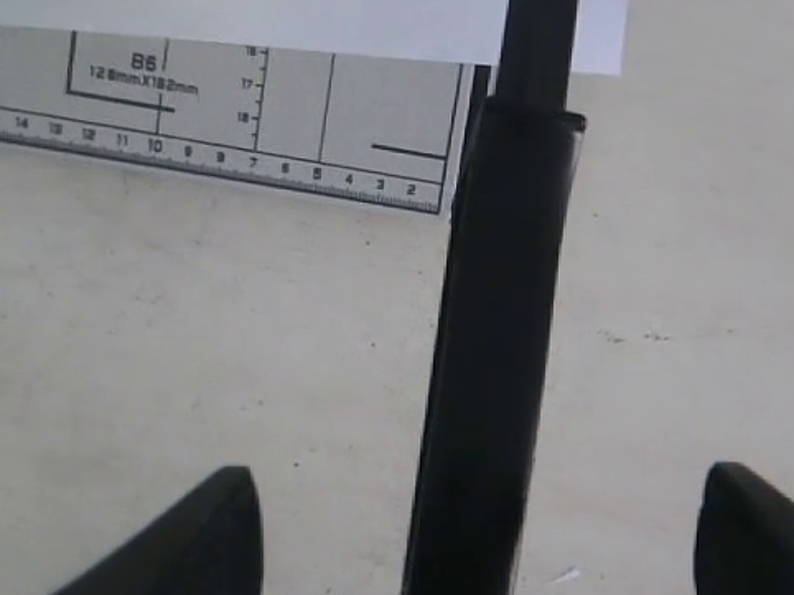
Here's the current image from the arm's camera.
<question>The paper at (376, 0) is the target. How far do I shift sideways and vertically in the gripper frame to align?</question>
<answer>left by 3.2 centimetres / up by 7.2 centimetres</answer>
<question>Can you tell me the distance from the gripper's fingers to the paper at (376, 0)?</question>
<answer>18.9 centimetres</answer>
